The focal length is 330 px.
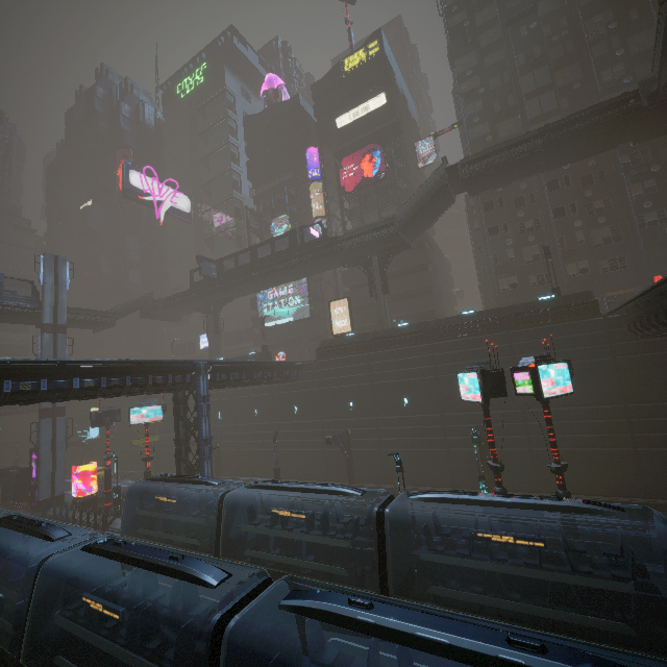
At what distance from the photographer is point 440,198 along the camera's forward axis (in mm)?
32156

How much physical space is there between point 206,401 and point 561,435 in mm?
25639

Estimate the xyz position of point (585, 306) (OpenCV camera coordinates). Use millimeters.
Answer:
(18171, -1919, 24078)

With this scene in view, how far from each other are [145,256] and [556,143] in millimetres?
81347

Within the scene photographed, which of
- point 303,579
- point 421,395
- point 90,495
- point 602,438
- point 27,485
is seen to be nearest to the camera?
point 303,579

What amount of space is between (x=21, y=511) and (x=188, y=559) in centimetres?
4000

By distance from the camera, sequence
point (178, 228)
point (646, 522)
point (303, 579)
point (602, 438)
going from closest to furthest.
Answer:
point (303, 579)
point (646, 522)
point (602, 438)
point (178, 228)

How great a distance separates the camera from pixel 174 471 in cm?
4475

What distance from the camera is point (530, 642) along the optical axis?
4949 mm

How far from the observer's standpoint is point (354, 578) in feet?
45.5

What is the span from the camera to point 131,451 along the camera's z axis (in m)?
49.6

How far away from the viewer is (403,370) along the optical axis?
29859mm

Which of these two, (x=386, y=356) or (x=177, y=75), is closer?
(x=386, y=356)

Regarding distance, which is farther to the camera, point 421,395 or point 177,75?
point 177,75

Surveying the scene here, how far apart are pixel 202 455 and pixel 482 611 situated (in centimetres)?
1875

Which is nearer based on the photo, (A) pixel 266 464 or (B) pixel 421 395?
(B) pixel 421 395

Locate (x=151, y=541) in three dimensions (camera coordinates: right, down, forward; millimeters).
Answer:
(-9841, 11251, 18047)

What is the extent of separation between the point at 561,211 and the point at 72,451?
3149 inches

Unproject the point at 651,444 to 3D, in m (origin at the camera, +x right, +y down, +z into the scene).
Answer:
(20.42, 7.12, 21.39)

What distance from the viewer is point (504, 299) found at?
1382 inches

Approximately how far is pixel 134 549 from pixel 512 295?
36459 millimetres

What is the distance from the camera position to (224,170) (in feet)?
219

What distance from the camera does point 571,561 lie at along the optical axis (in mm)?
9523
